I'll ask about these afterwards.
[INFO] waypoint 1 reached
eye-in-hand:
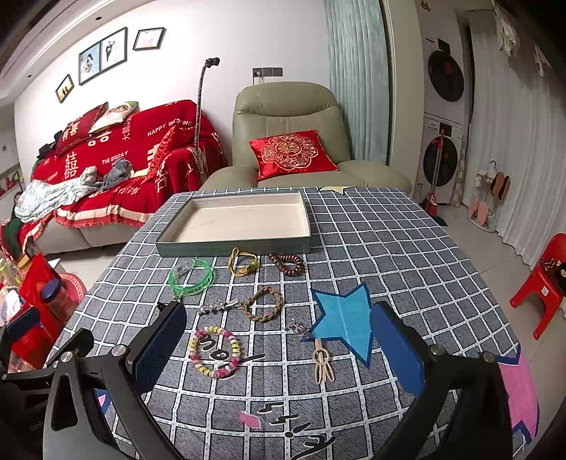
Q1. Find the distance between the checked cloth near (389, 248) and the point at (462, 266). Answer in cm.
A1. It's about 16.6 cm.

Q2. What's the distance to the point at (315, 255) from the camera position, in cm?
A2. 37.3 cm or so.

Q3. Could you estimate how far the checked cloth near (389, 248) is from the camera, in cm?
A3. Estimated at 37.6 cm.

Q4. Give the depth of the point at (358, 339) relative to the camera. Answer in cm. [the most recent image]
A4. It's about 23.3 cm away.

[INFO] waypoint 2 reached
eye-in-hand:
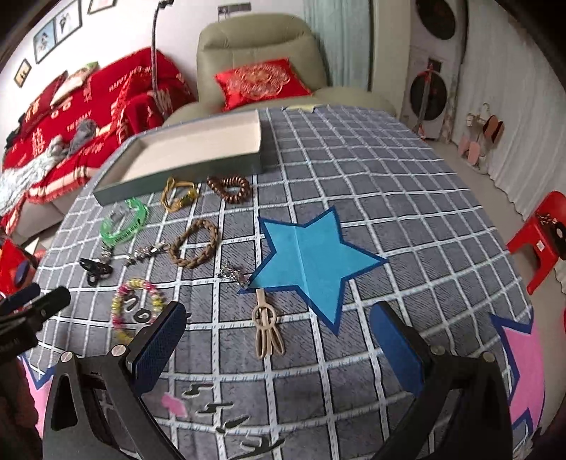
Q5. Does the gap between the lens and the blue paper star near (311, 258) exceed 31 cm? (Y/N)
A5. N

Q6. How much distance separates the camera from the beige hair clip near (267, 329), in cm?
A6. About 16.1 cm.

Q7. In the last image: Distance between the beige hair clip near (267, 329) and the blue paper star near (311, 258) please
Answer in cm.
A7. It comes to 7.9 cm.

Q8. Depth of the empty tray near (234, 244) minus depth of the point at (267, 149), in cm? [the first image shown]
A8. -75.9 cm, approximately.

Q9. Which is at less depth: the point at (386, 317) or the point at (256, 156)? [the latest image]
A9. The point at (386, 317).

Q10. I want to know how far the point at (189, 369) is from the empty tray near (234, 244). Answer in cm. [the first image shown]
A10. Close to 21.5 cm.

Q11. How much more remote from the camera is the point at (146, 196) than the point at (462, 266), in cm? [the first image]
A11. Close to 73.0 cm.

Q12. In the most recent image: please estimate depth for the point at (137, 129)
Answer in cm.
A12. Somewhere near 76.2 cm.

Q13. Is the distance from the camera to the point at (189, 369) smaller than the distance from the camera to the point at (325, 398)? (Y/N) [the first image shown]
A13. N

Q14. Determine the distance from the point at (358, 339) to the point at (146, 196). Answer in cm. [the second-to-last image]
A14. It's about 121.1 cm.

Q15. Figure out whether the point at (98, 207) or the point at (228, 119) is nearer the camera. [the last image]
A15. Looks like the point at (98, 207).

